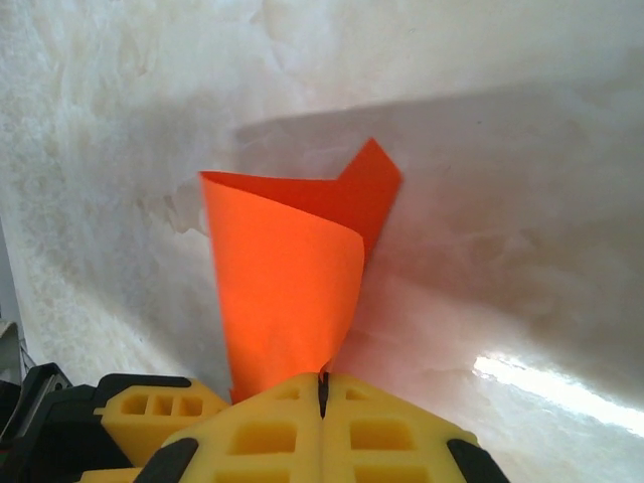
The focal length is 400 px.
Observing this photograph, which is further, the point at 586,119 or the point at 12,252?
the point at 12,252

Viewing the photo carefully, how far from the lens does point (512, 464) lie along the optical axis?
110 mm

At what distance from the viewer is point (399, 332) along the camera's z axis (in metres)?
0.128

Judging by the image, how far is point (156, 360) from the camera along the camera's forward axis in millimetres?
269

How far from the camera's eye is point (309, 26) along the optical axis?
129 mm

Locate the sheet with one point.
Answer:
(282,292)

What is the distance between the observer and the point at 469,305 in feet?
0.361

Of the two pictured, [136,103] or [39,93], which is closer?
[136,103]

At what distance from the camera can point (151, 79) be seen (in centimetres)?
20.3

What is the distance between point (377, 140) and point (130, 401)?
151 millimetres

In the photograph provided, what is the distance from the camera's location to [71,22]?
10.11 inches

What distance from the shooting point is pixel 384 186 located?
11.8 cm

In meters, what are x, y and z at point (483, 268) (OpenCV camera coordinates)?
(0.043, 0.006, 0.106)

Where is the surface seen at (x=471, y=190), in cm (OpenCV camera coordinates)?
(3.9, -1.5, 10.4)

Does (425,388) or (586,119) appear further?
(425,388)

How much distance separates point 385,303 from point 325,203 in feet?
0.125

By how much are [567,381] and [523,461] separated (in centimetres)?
2.9

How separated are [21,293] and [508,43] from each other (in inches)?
26.14
